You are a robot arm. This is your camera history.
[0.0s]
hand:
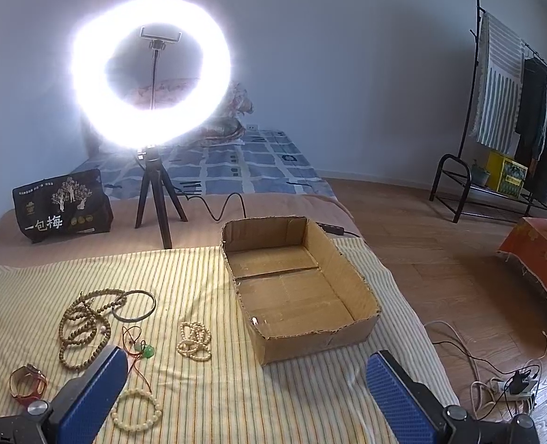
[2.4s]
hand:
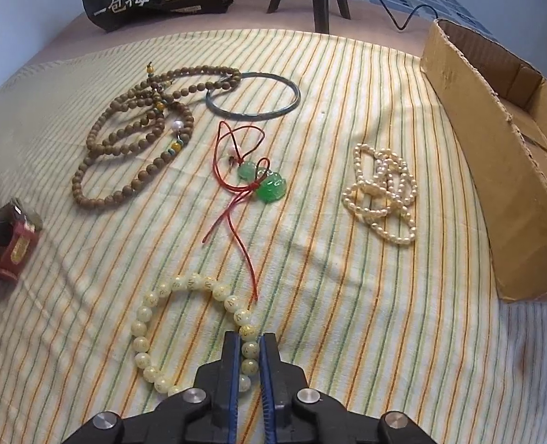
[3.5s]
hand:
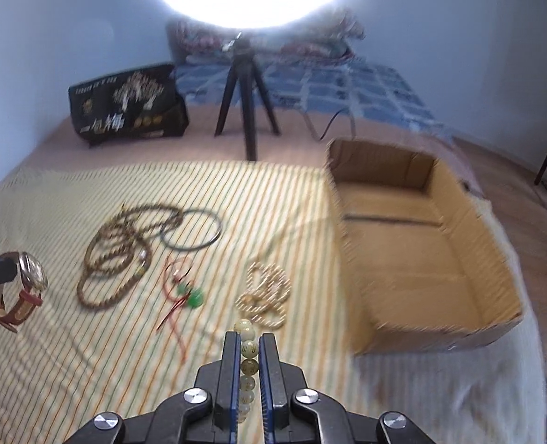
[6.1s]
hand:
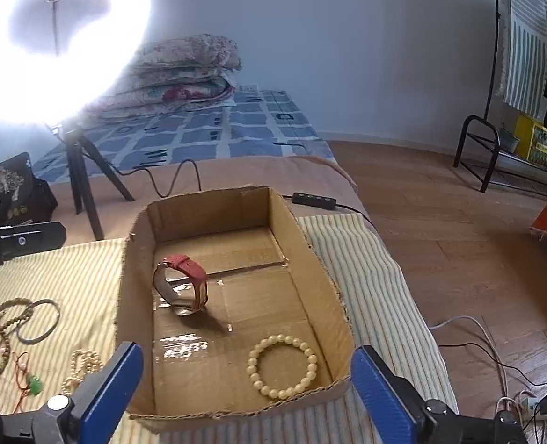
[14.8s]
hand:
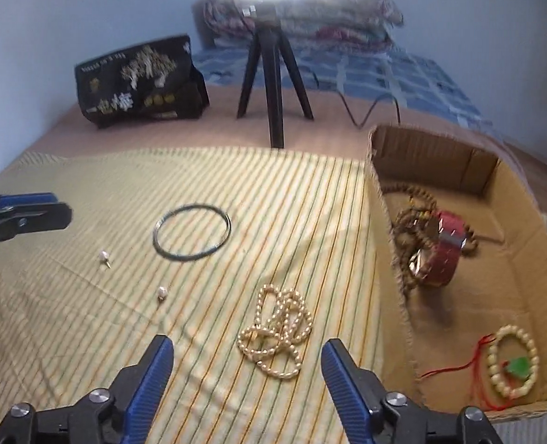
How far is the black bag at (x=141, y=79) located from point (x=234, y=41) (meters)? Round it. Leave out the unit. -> 0.78
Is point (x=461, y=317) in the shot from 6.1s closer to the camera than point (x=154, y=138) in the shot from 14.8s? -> No
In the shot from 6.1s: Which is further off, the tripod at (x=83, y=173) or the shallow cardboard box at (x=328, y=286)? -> tripod
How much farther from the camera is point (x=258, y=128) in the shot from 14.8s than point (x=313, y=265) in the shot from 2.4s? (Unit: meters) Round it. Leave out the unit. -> 0.27
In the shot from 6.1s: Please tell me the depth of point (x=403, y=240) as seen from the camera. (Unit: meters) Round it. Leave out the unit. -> 0.92
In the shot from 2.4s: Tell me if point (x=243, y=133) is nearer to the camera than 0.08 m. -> No
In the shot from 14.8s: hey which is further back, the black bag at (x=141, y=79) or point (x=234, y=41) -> point (x=234, y=41)
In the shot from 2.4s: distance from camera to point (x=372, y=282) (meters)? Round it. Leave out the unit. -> 0.13
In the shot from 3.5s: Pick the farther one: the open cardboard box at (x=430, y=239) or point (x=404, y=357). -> open cardboard box at (x=430, y=239)
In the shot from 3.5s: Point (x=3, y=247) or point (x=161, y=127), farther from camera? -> point (x=161, y=127)
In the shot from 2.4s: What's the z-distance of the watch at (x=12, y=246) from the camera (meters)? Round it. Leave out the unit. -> 0.12
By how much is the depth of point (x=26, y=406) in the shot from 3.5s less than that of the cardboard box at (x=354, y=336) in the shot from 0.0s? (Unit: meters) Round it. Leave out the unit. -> 0.20
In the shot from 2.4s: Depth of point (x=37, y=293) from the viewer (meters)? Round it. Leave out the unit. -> 0.12
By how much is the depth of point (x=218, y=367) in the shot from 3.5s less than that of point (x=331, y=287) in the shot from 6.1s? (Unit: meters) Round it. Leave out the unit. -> 0.14
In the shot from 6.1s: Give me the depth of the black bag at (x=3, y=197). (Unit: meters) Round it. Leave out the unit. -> 0.37
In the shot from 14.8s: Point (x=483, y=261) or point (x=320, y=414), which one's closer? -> point (x=320, y=414)
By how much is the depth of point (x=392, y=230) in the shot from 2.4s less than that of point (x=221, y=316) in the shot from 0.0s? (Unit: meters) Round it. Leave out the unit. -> 0.24
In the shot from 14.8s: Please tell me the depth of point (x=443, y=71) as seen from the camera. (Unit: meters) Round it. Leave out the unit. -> 0.96
